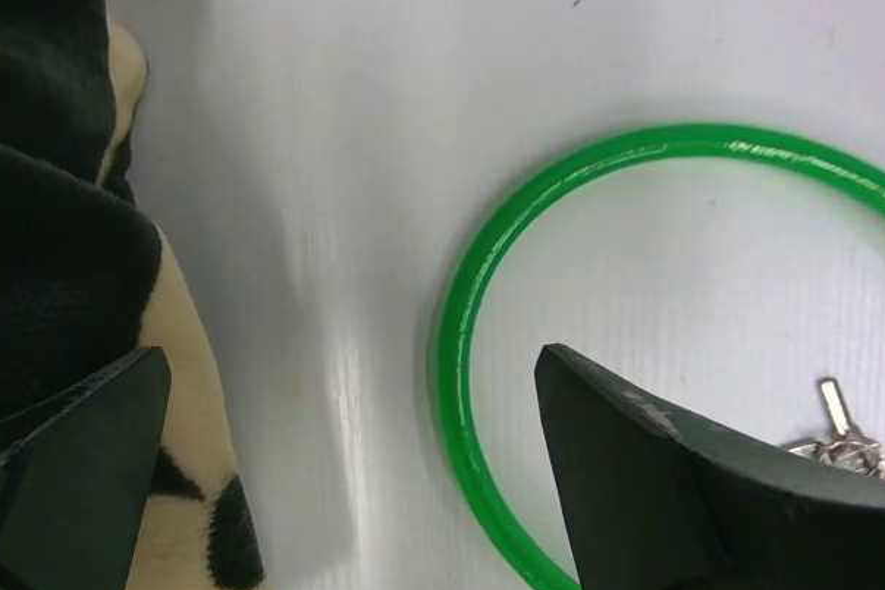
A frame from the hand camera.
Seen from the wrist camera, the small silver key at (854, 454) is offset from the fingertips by 17.6 centimetres right.
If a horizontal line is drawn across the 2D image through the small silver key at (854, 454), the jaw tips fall above it.
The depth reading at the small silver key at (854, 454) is 22.1 centimetres.
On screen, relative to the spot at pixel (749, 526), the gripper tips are higher.
